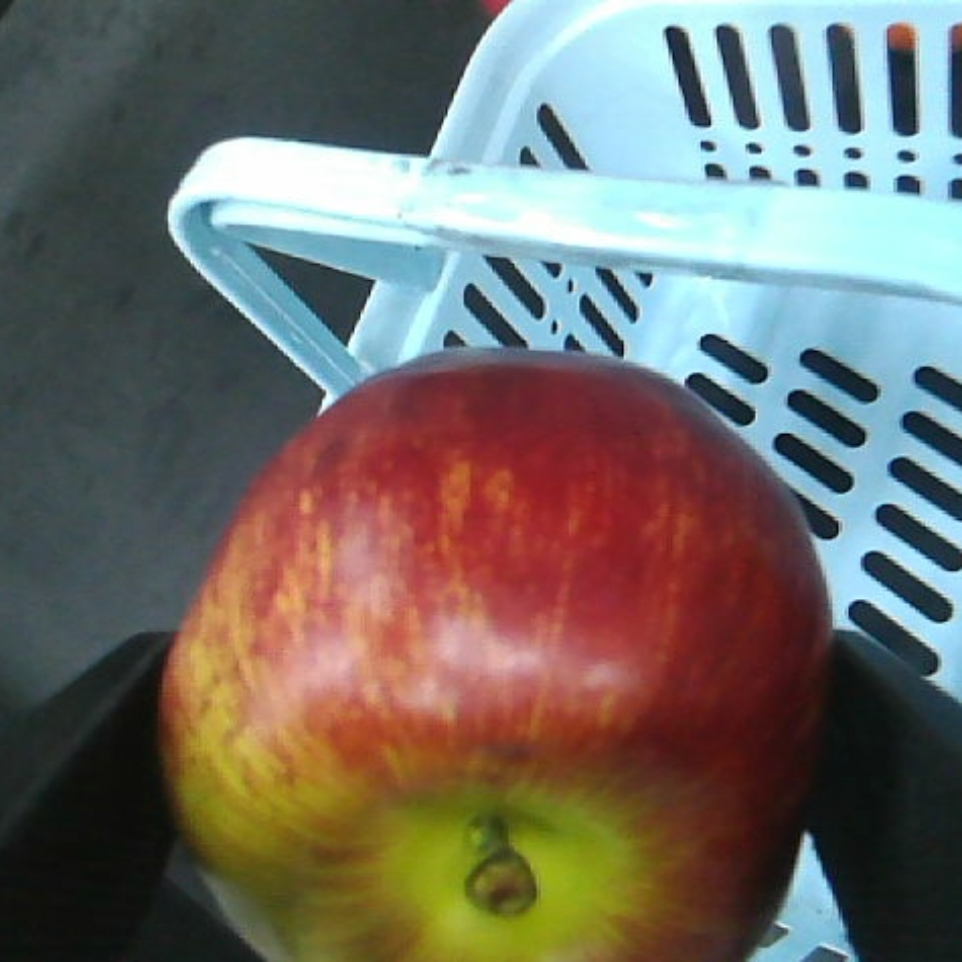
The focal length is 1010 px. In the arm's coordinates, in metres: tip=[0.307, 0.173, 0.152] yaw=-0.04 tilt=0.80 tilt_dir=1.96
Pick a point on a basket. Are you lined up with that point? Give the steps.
Basket: at (859, 237)
Spot straight below the gripper: (493, 710)
Gap right in the picture ~ 0.046 m
Gap up in the picture ~ 0.066 m
Picture right, in the arm's axes = (cos(yaw), sin(yaw)) = (cos(-0.04), sin(-0.04)) = (0.999, -0.040)
Picture up, in the arm's axes = (-sin(yaw), cos(yaw)) = (0.040, 0.999)
Move = gap right * picture right + gap up * picture up = 0.046 * (0.999, -0.040) + 0.066 * (0.040, 0.999) = (0.049, 0.064) m
Goal = tip + move = (0.307, 0.173) + (0.049, 0.064) = (0.356, 0.237) m
Length of the move = sqrt(0.049**2 + 0.064**2) = 0.081 m
Lined up (within 0.02 m)? 0.081 >= 0.02, so no
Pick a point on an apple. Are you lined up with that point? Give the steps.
Apple: at (495, 683)
Spot straight below the gripper: (493, 710)
Gap right in the picture ~ 0.012 m
Gap up in the picture ~ -0.002 m
Picture right, in the arm's axes = (cos(yaw), sin(yaw)) = (cos(-0.04), sin(-0.04)) = (0.999, -0.040)
Picture up, in the arm's axes = (-sin(yaw), cos(yaw)) = (0.040, 0.999)
Move = gap right * picture right + gap up * picture up = 0.012 * (0.999, -0.040) + (-0.002) * (0.040, 0.999) = (0.012, -0.002) m
Goal = tip + move = (0.307, 0.173) + (0.012, -0.002) = (0.319, 0.171) m
Length of the move = sqrt(0.012**2 + (-0.002)**2) = 0.012 m
Lined up (within 0.02 m)? 0.012 < 0.02, so yes
